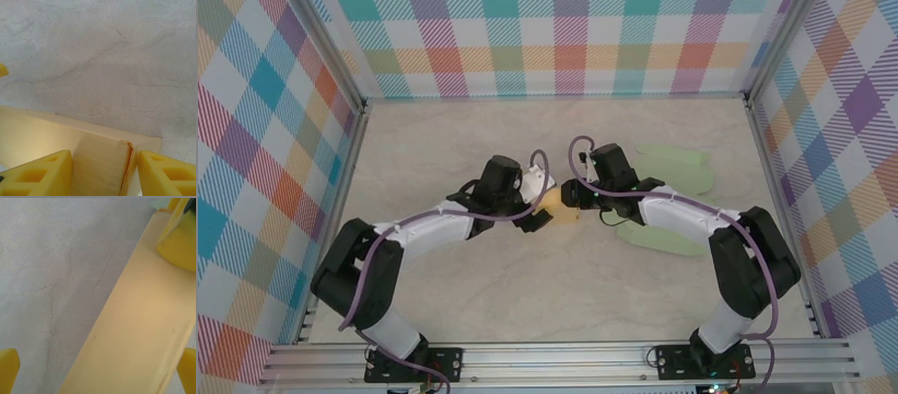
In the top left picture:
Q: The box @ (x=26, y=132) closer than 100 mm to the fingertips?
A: yes
